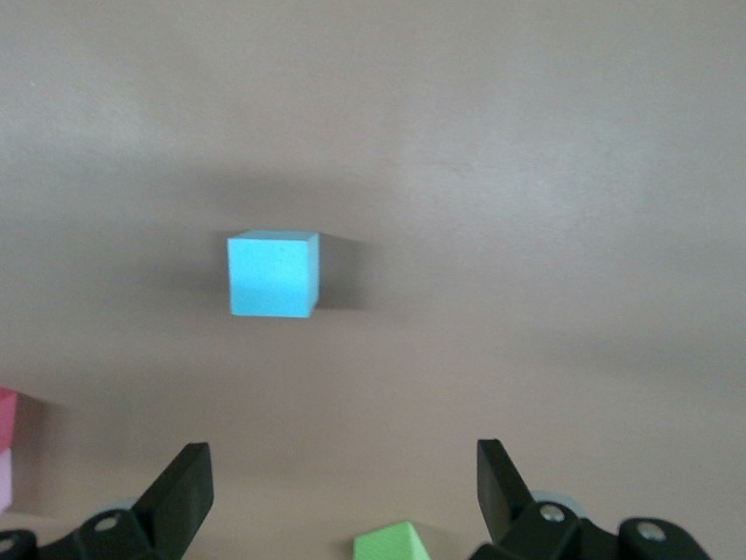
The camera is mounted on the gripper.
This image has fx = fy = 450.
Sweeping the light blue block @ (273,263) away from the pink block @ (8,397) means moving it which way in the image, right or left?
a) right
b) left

a) right

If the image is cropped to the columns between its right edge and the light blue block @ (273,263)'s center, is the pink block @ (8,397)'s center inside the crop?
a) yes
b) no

b) no

